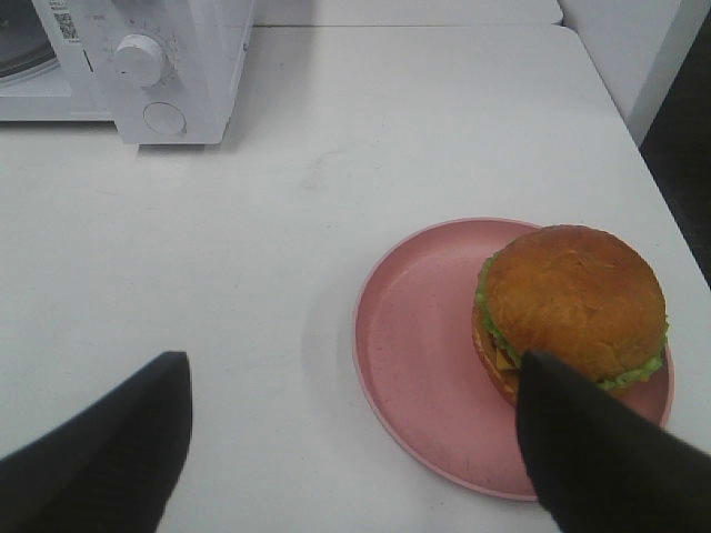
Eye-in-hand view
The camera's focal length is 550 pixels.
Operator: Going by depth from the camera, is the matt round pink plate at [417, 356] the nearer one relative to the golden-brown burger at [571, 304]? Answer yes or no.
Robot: No.
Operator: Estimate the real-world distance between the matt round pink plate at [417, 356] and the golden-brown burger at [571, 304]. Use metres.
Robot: 0.119 m.
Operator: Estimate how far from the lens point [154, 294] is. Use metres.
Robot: 0.427 m.
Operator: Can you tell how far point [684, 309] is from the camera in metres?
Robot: 0.413 m.
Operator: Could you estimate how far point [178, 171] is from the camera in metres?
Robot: 0.516 m.
